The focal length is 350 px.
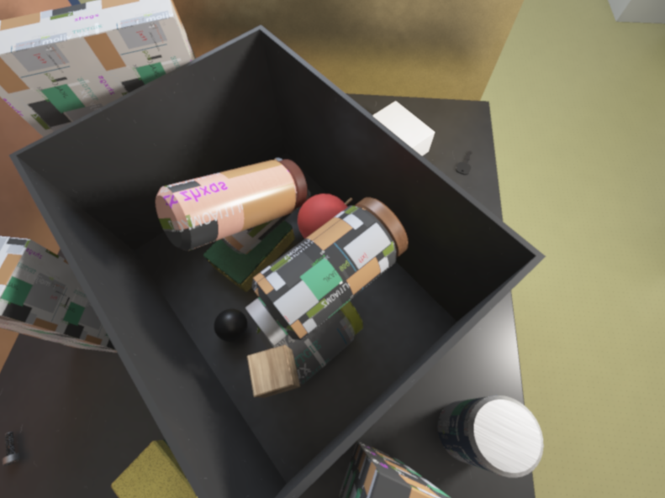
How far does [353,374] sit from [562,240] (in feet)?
4.200

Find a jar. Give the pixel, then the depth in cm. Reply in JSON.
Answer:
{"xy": [330, 266], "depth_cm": 29.6}

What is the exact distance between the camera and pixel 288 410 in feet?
1.436

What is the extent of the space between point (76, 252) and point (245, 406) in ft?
0.860

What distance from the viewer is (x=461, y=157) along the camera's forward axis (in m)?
0.605

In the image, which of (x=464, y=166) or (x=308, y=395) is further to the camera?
(x=464, y=166)

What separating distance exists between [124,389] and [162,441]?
0.294ft

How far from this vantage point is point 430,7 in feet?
1.946

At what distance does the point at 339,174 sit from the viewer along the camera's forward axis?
49.2 cm

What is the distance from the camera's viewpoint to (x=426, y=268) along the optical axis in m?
0.454

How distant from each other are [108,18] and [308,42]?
397mm

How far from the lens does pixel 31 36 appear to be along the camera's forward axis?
34.7 cm

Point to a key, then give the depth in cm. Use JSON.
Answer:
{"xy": [464, 165], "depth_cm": 59.2}

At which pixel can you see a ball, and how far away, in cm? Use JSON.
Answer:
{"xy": [230, 325], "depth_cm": 44.4}

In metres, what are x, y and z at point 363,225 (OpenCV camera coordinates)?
(0.027, -0.021, 0.309)

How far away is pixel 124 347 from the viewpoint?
262 mm

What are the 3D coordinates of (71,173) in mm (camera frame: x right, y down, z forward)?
(-289, -84, 392)

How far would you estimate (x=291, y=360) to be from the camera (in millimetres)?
355

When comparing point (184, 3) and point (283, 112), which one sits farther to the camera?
point (184, 3)

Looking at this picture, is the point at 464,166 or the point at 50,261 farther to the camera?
the point at 464,166
